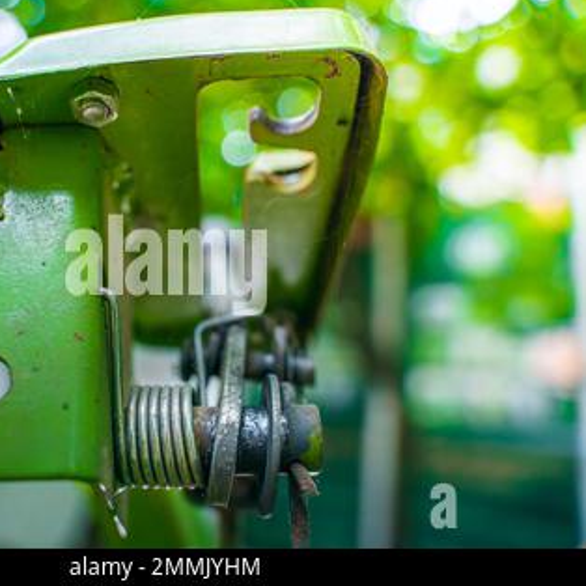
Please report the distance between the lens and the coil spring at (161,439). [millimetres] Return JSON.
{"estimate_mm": 282}
